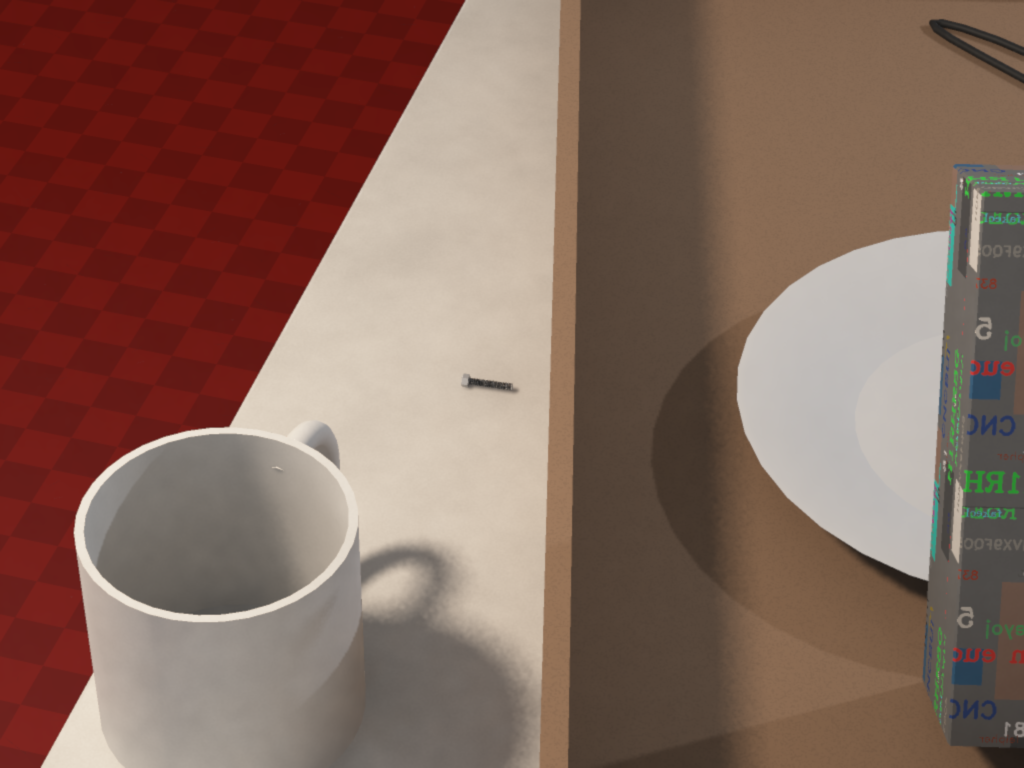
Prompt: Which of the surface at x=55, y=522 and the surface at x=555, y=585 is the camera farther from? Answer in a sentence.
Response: Given the surface at x=55, y=522 and the surface at x=555, y=585, the farther one from the lens is the surface at x=55, y=522.

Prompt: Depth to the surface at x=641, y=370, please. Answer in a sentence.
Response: Judging by eye, the surface at x=641, y=370 is 1013 millimeters from the camera.

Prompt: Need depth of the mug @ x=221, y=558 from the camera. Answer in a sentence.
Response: From where the picture was taken, the mug @ x=221, y=558 is about 896 millimeters away.

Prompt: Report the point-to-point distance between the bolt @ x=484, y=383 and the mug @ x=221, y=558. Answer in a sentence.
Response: A straight line from the bolt @ x=484, y=383 to the mug @ x=221, y=558 would be 155 millimeters long.

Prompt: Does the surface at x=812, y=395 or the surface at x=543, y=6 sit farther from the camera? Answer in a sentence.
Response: Looking at the surface at x=812, y=395 and the surface at x=543, y=6, the one further back is the surface at x=543, y=6.

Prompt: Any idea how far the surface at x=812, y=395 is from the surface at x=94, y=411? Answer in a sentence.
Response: The surface at x=94, y=411 lies at a distance from the surface at x=812, y=395 of about 1157 millimeters.

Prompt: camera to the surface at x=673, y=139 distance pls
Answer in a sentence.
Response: The camera sees the surface at x=673, y=139 at a depth of 1134 millimeters.

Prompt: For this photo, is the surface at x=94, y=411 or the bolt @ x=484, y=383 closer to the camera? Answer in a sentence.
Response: From the camera's viewpoint, the closer of the surface at x=94, y=411 and the bolt @ x=484, y=383 is the bolt @ x=484, y=383.

